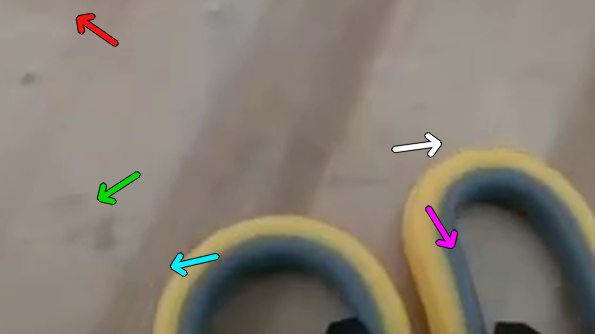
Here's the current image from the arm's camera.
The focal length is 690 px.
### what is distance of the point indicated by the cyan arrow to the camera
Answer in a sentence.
The camera sees the point indicated by the cyan arrow at a depth of 0.092 meters.

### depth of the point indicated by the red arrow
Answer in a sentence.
The range from the camera to the point indicated by the red arrow is 0.103 meters.

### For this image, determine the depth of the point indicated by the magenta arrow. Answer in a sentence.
The image puts the point indicated by the magenta arrow at a depth of 0.091 meters.

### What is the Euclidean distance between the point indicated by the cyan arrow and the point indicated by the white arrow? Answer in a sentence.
The 3D distance between the point indicated by the cyan arrow and the point indicated by the white arrow comes to 0.040 meters.

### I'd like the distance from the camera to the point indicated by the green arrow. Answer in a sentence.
From the viewpoint of this photo, the point indicated by the green arrow is 0.096 meters away.

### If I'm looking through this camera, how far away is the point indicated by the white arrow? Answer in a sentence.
The point indicated by the white arrow appears at a camera distance of 0.094 meters.

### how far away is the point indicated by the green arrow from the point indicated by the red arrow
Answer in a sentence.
The vector from the point indicated by the red arrow to the point indicated by the green arrow has a length of 0.027 meters.

